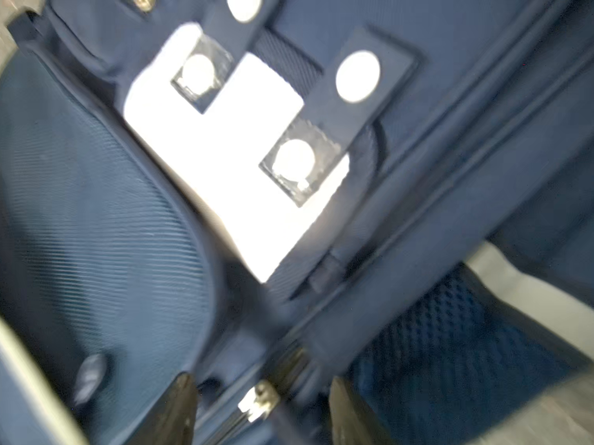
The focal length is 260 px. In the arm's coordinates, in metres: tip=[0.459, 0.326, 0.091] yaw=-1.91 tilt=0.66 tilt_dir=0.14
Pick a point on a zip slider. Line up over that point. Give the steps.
Zip slider: pixel (260, 400)
Where the gripper would land: (269, 372)
Gap right in the image ≈ -0.002 m
Gap up in the image ≈ -0.008 m
Image right, in the arm's axes = (cos(yaw), sin(yaw)) = (cos(-1.91), sin(-1.91)) = (-0.333, -0.943)
Image up, in the arm's axes = (-sin(yaw), cos(yaw)) = (0.943, -0.333)
Move = gap right * image right + gap up * image up = -0.002 * (-0.333, -0.943) + (-0.008) * (0.943, -0.333) = (-0.007, 0.005) m
Goal = tip + move = (0.459, 0.326) + (-0.007, 0.005) = (0.452, 0.331) m
Distance to move = sqrt((-0.007)^2 + 0.005^2) = 0.009 m
Lined up before moving (within 0.02 m)? 0.009 < 0.02, so yes
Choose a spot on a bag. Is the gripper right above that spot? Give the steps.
Bag: pixel (148, 260)
Where the gripper would land: (269, 372)
Gap right in the image ≈ -0.056 m
Gap up in the image ≈ 0.042 m
Image right, in the arm's axes = (cos(yaw), sin(yaw)) = (cos(-1.91), sin(-1.91)) = (-0.333, -0.943)
Image up, in the arm's axes = (-sin(yaw), cos(yaw)) = (0.943, -0.333)
Move = gap right * image right + gap up * image up = -0.056 * (-0.333, -0.943) + 0.042 * (0.943, -0.333) = (0.058, 0.039) m
Goal = tip + move = (0.459, 0.326) + (0.058, 0.039) = (0.517, 0.365) m
Distance to move = sqrt(0.058^2 + 0.039^2) = 0.070 m
Lined up (within 0.02 m)? 0.070 >= 0.02, so no
